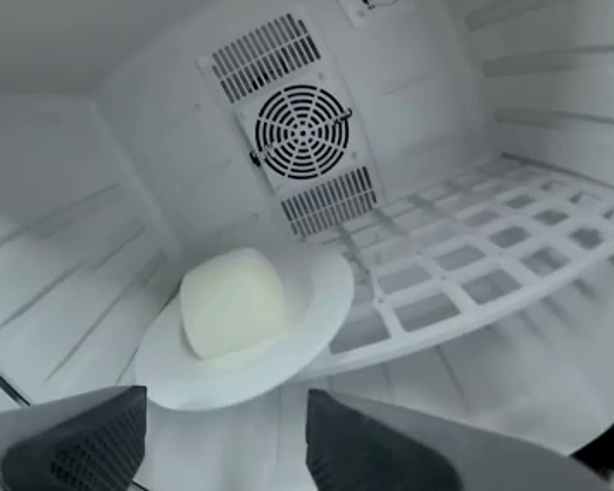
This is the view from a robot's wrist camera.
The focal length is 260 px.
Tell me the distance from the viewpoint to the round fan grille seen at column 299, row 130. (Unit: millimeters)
231 mm.
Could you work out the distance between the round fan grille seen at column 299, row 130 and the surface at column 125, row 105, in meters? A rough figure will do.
0.17 m.
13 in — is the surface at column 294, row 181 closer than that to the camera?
Yes.
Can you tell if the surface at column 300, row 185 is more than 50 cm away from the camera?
No.
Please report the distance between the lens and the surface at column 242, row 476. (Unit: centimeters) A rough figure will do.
20 cm.
